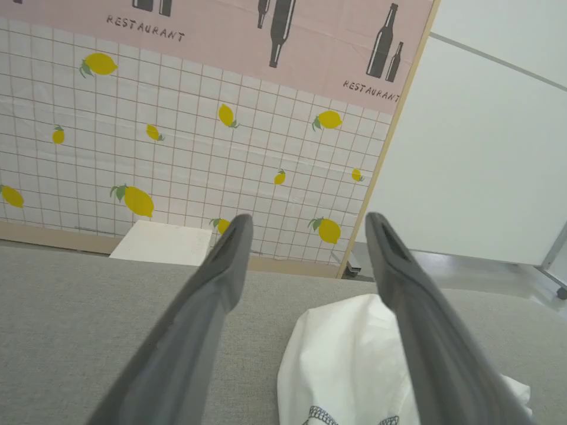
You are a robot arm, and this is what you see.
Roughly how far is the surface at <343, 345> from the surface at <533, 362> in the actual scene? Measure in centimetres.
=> 32.7 centimetres.
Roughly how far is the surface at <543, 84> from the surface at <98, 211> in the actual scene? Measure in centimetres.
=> 159.9 centimetres.
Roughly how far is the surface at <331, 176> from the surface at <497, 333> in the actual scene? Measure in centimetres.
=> 58.0 centimetres.
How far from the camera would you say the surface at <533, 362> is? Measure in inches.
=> 14.9 inches.
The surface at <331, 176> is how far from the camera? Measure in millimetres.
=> 887 millimetres.
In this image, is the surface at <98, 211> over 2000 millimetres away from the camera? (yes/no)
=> No.
